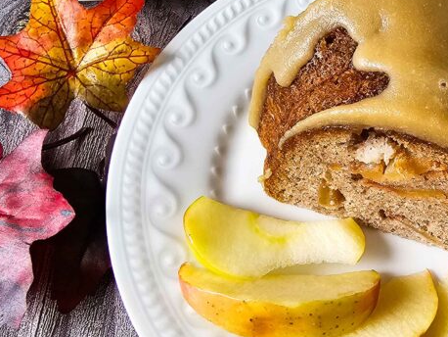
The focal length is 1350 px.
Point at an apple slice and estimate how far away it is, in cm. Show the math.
Pixel: (282, 303)
Edges: (183, 296), (374, 307)
Apparent size = sqrt((374 - 183)^2 + (307 - 296)^2) = 191 px
Physical size: about 6.3 cm
Depth = focal length * physical size / apparent size = 1350 * 6.3 / 191 = 44.5 cm
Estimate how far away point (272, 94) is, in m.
0.494
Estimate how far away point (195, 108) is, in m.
0.512
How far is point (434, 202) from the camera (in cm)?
47.3
